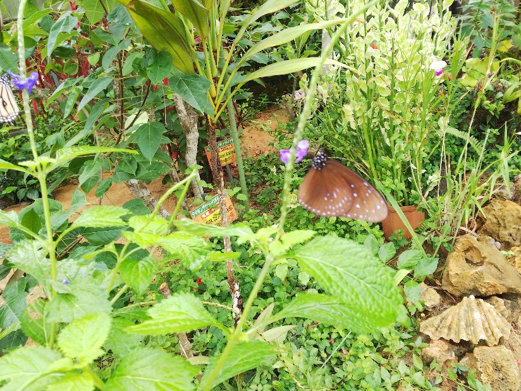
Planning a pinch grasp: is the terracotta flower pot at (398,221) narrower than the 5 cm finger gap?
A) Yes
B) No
B
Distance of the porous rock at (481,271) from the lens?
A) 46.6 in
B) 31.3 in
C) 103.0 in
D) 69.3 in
A
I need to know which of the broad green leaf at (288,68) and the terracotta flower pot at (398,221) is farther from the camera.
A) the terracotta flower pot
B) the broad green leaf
A
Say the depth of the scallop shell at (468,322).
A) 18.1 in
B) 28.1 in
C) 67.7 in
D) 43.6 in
D
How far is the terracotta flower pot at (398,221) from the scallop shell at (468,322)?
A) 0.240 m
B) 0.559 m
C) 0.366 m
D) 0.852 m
C
